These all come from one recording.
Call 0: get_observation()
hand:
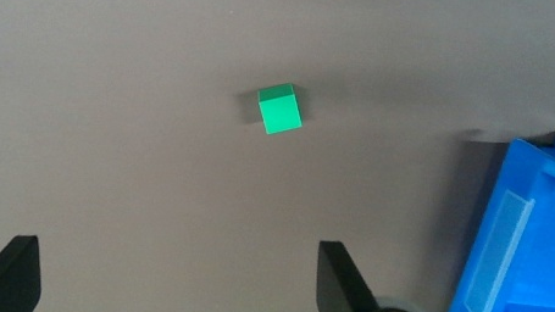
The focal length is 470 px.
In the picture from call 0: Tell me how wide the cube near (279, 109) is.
1.4 inches
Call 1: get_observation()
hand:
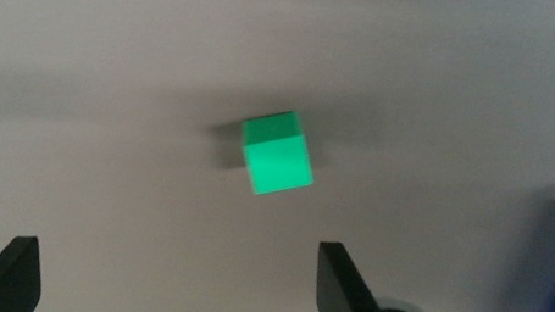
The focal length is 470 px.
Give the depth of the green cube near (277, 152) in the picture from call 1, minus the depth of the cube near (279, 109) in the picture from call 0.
-7.0 inches
